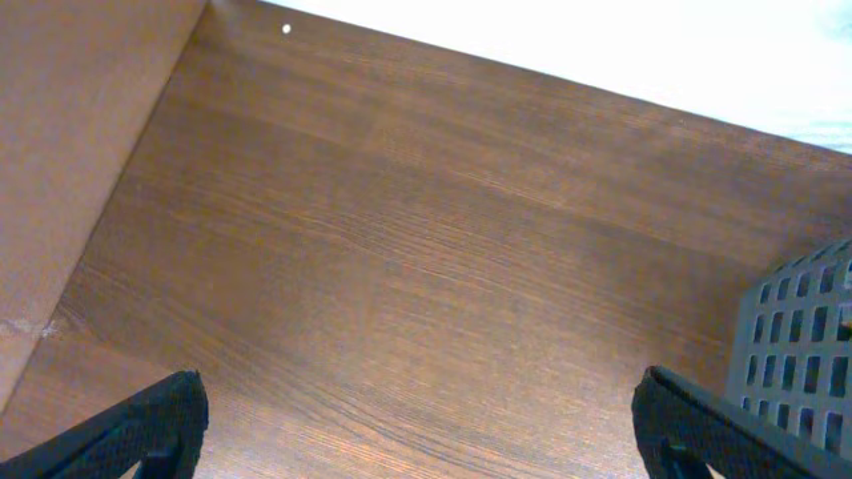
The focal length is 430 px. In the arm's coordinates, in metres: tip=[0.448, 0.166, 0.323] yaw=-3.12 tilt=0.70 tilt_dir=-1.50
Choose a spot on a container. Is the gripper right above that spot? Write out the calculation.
Container: pixel (799, 347)
Going straight down, the gripper lands at: (439, 359)
Gap right in the picture ≈ 0.259 m
Gap up in the picture ≈ 0.011 m
Picture right, in the arm's axes = (cos(yaw), sin(yaw)) = (cos(-3.12), sin(-3.12)) = (-1.000, -0.022)
Picture up, in the arm's axes = (-sin(yaw), cos(yaw)) = (0.022, -1.000)
Move = gap right * picture right + gap up * picture up = 0.259 * (-1.000, -0.022) + 0.011 * (0.022, -1.000) = (-0.259, -0.017) m
Target = tip + move = (0.448, 0.166) + (-0.259, -0.017) = (0.189, 0.149) m
Distance to move = sqrt((-0.259)^2 + (-0.017)^2) = 0.260 m
Lined up (within 0.02 m)? 0.260 >= 0.02, so no
